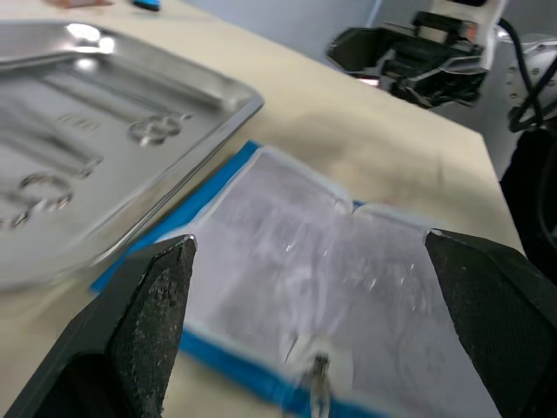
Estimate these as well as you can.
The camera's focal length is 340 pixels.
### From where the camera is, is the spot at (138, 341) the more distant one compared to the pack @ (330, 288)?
no

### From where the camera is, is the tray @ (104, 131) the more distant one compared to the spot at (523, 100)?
no

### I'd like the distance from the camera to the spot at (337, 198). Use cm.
26.1

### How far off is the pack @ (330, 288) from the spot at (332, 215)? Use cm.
7.1

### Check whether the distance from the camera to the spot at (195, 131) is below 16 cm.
no

